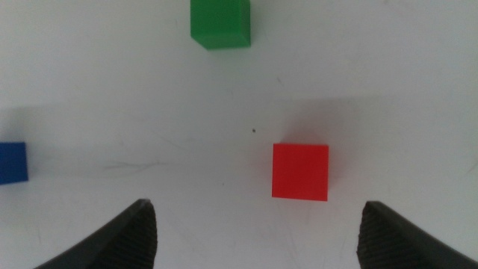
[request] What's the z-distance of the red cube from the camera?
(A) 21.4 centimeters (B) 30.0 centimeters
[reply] B
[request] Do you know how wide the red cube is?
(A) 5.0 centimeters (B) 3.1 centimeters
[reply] A
